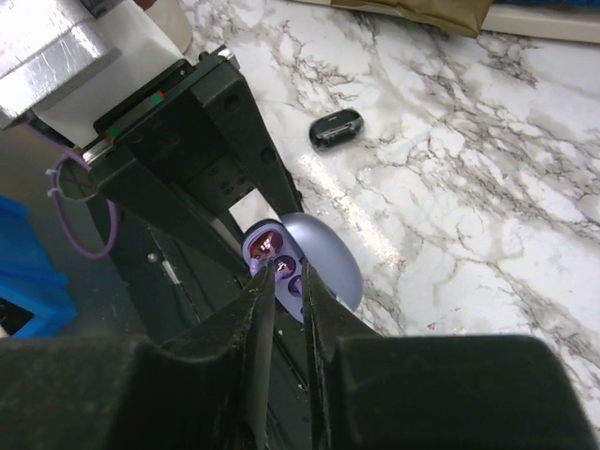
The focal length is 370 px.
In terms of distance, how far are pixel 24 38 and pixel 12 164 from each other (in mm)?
587

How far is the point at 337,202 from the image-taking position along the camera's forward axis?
433mm

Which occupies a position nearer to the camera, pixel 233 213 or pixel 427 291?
pixel 427 291

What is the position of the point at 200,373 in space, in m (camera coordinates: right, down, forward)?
(-0.012, 0.018, 0.045)

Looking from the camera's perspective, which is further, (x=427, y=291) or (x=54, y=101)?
(x=427, y=291)

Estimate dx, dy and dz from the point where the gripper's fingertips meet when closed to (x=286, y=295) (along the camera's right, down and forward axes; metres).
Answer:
(-0.002, 0.016, 0.045)

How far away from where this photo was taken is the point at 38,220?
1.678 ft

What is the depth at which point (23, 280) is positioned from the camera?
1.341 ft

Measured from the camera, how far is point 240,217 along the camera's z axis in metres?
0.454

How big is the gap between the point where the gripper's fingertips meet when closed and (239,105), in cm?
7.5

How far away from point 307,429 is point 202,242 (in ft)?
0.912

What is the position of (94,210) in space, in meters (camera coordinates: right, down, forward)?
(-0.285, -0.023, 0.500)

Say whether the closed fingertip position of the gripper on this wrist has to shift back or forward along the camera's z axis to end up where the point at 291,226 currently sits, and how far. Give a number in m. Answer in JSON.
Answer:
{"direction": "forward", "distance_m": 0.024}

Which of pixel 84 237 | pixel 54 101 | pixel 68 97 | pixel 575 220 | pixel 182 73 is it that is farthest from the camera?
pixel 84 237

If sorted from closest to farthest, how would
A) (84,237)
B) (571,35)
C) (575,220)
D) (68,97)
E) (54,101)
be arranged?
(54,101), (68,97), (575,220), (571,35), (84,237)

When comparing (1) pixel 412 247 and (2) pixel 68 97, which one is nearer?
(2) pixel 68 97

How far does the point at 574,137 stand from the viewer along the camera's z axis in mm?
397

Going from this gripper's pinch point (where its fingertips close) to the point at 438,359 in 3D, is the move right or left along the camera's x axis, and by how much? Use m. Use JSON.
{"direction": "right", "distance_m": 0.018}

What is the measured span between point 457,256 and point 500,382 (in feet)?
1.264

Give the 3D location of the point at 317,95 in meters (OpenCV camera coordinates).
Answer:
(0.019, -0.173, 0.481)

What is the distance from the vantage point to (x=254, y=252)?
0.599 feet

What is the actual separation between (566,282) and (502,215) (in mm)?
88

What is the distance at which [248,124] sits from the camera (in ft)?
0.540

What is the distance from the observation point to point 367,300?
39.3cm

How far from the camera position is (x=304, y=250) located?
16.9 centimetres

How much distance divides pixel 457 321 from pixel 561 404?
0.373m

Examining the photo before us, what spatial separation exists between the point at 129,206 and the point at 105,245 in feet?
1.222
